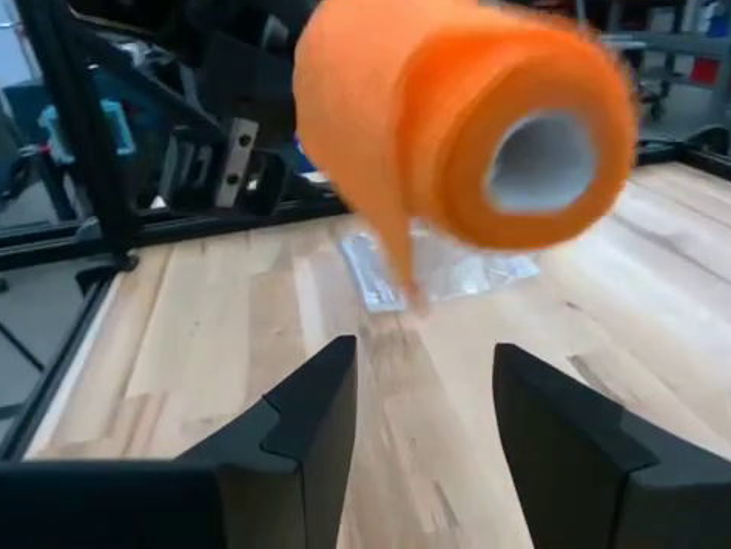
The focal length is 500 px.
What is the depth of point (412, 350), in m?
0.370
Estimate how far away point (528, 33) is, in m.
0.073
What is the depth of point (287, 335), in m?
0.398
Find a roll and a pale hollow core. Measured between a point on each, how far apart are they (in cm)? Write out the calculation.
Roll: pixel (466, 107), depth: about 7.3 cm
Pale hollow core: pixel (542, 171), depth: about 8.6 cm
Difference in the image plane: about 1.7 cm
Depth difference = 8.6 - 7.3 = 1.3 cm
Distance = sqrt(difference in the image plane^2 + depth difference^2) = sqrt(1.7^2 + 1.3^2) = 2.1 cm
